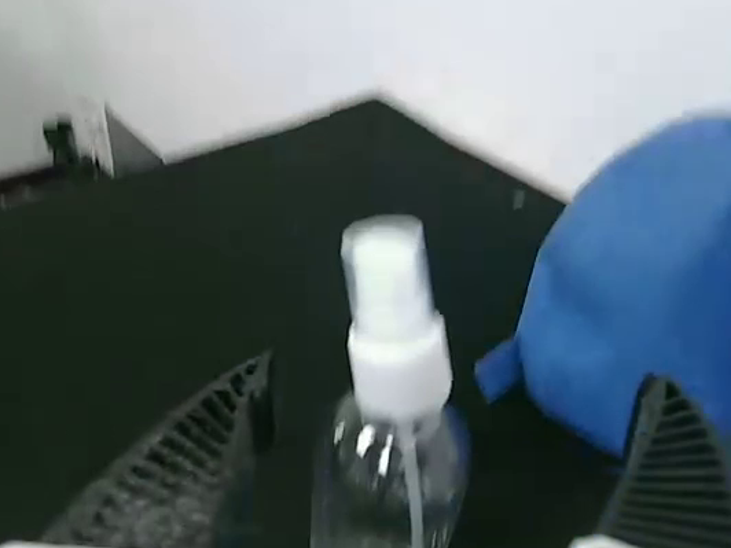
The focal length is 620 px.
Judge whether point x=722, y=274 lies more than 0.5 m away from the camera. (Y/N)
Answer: N.
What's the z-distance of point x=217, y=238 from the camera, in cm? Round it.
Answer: 36 cm.
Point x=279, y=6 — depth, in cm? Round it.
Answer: 60 cm.
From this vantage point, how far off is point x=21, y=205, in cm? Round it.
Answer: 37 cm.
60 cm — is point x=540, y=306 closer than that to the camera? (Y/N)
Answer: Y.
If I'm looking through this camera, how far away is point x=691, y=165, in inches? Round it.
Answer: 9 in.
